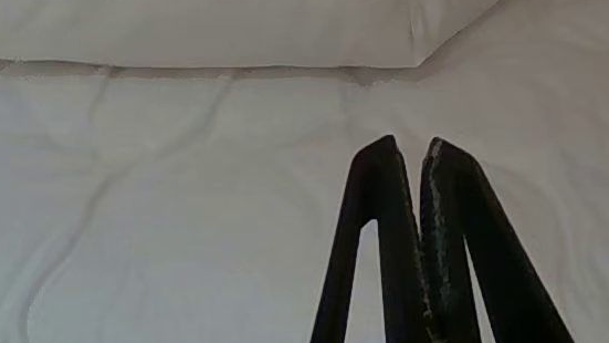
The surface at (280, 288) and the surface at (605, 23): which one is nearer to the camera? surface at (280, 288)
Can you tell me whether the surface at (226, 139) or the surface at (21, 324) is closer to the camera? surface at (21, 324)
What is the distance between the camera and the surface at (512, 86)? Measure in cm. Just the number. 53.3
Say how far the surface at (605, 23) is from the surface at (280, 288). Measure in cm. Just the number. 37.4
From the camera's point of view, is the surface at (172, 166) more than 120cm away? (yes/no) No
